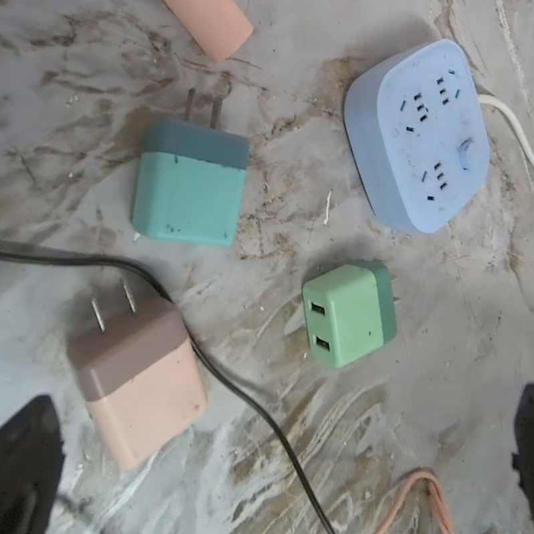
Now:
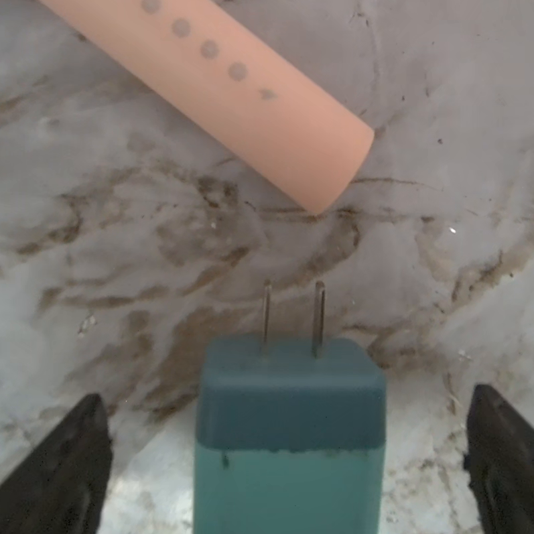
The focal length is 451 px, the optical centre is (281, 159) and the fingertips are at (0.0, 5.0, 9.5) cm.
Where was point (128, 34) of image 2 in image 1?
out of view
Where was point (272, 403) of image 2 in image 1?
[198, 140]
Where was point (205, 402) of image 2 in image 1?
[163, 131]
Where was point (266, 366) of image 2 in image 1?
[192, 124]
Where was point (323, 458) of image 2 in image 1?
[221, 168]
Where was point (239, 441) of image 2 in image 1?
[182, 152]
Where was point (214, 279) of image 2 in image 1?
[152, 92]
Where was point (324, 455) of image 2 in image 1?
[221, 167]
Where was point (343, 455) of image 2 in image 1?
[229, 169]
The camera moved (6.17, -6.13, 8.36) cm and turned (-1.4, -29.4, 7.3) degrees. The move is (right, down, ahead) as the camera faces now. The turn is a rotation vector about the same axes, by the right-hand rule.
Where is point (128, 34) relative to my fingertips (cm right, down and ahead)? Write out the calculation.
Same point in image 1: out of view, so can't triangulate
Depth ≈ 9.8 cm
Right of the camera ≈ -3.3 cm
Down from the camera ≈ -2.5 cm
Offset = (right, down, depth) - fingertips = (-3.3, -2.5, 9.8) - (0.0, 5.0, 9.5) = (-3.3, -7.5, 0.3) cm
Between the fingers? no
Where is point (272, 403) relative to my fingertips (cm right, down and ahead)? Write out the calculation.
Same point in image 1: (198, 140)
Lens distortion: small
With the camera's turn undone = (198, 140) rotated by (1.4, 29.4, -7.3) degrees = (433, 123)
Shift in y = 123 - 403 = -280 px
Pixels from centre = 123 - 159 = -36 px
Depth = (focal length * move down - pixels from centre * move ahead) / shift = (451 * (-6.13) - (-36) * 8.36) / (-280) = (-2764.63 - (-300.96)) / (-280) = -2463.67 / (-280) = 8.8 cm
Right of the camera ≈ -0.2 cm
Down from the camera ≈ 4.4 cm
Offset = (right, down, depth) - fingertips = (-0.2, 4.4, 8.8) - (0.0, 5.0, 9.5) = (-0.2, -0.6, -0.7) cm
Between the fingers? yes
